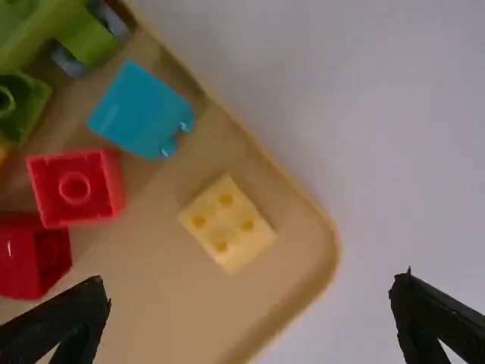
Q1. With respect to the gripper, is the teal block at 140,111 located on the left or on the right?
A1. left

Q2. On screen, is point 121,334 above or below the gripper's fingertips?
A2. below

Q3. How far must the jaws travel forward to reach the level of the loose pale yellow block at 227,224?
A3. around 5.4cm

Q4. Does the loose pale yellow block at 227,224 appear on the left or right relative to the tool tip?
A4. left

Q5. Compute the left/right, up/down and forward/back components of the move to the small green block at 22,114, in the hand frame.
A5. left by 10.4cm / up by 4.3cm / forward by 6.4cm

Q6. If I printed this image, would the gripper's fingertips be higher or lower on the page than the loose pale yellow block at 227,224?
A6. lower

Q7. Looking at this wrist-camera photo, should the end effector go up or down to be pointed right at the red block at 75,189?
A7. up

